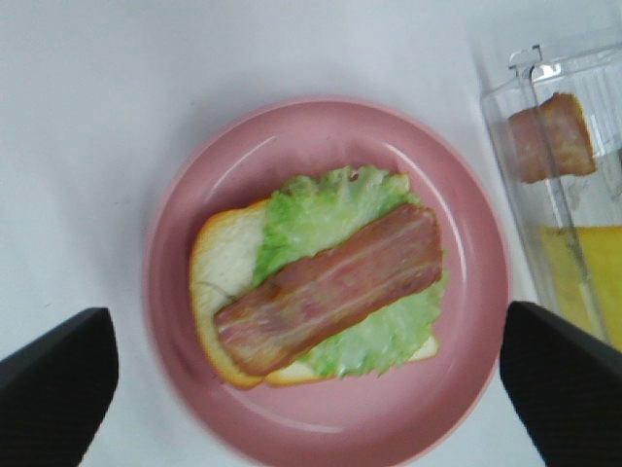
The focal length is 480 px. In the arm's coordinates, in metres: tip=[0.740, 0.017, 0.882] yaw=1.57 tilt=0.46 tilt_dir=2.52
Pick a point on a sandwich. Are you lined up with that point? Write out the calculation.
Sandwich: pixel (318, 281)
Spot straight below the gripper: (231, 274)
Gap right in the picture ≈ 0.045 m
Gap up in the picture ≈ -0.004 m
Picture right, in the arm's axes = (cos(yaw), sin(yaw)) = (cos(1.57), sin(1.57)) = (0.001, 1.000)
Picture up, in the arm's axes = (-sin(yaw), cos(yaw)) = (-1.000, 0.001)
Move = gap right * picture right + gap up * picture up = 0.045 * (0.001, 1.000) + (-0.004) * (-1.000, 0.001) = (0.004, 0.045) m
Target = tip + move = (0.740, 0.017) + (0.004, 0.045) = (0.744, 0.062) m
Distance to move = sqrt(0.004^2 + 0.045^2) = 0.045 m
Lined up (within 0.02 m)? 0.045 >= 0.02, so no
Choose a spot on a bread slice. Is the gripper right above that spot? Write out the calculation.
Bread slice: pixel (227, 242)
Spot straight below the gripper: (231, 274)
Gap right in the picture ≈ -0.002 m
Gap up in the picture ≈ 0.016 m
Picture right, in the arm's axes = (cos(yaw), sin(yaw)) = (cos(1.57), sin(1.57)) = (0.001, 1.000)
Picture up, in the arm's axes = (-sin(yaw), cos(yaw)) = (-1.000, 0.001)
Move = gap right * picture right + gap up * picture up = -0.002 * (0.001, 1.000) + 0.016 * (-1.000, 0.001) = (-0.016, -0.002) m
Target = tip + move = (0.740, 0.017) + (-0.016, -0.002) = (0.724, 0.015) m
Distance to move = sqrt((-0.016)^2 + (-0.002)^2) = 0.016 m
Lined up (within 0.02 m)? 0.016 < 0.02, so yes
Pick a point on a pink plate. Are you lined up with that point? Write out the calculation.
Pink plate: pixel (367, 420)
Spot straight below the gripper: (231, 274)
Gap right in the picture ≈ 0.083 m
Gap up in the picture ≈ -0.088 m
Picture right, in the arm's axes = (cos(yaw), sin(yaw)) = (cos(1.57), sin(1.57)) = (0.001, 1.000)
Picture up, in the arm's axes = (-sin(yaw), cos(yaw)) = (-1.000, 0.001)
Move = gap right * picture right + gap up * picture up = 0.083 * (0.001, 1.000) + (-0.088) * (-1.000, 0.001) = (0.088, 0.083) m
Target = tip + move = (0.740, 0.017) + (0.088, 0.083) = (0.828, 0.100) m
Distance to move = sqrt(0.088^2 + 0.083^2) = 0.121 m
Lined up (within 0.02 m)? 0.121 >= 0.02, so no
